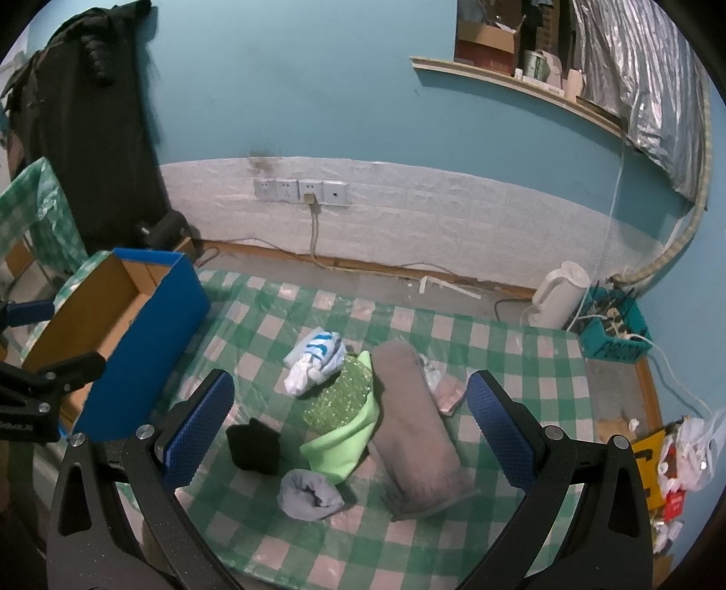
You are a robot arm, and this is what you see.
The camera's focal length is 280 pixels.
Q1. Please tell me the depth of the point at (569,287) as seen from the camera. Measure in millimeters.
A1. 657 millimeters

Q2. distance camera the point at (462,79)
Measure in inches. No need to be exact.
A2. 20 inches

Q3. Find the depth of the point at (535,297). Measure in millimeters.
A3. 752 millimeters

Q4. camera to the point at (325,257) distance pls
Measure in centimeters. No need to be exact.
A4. 105 centimeters

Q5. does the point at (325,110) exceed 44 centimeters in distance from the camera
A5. yes

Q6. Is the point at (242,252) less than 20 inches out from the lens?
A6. no

